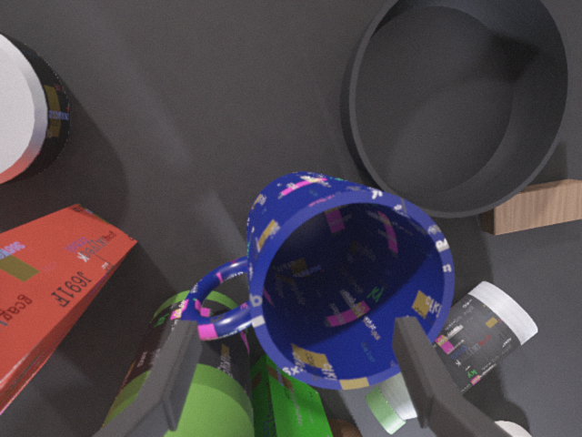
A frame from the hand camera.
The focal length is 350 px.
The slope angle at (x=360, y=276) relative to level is 89 deg.
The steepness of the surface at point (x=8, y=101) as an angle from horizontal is 0 deg.
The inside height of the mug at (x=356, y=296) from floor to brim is 0.111 m.
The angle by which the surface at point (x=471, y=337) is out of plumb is 45 deg.
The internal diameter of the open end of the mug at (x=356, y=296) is 0.076 m.
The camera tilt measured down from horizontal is 75 deg.
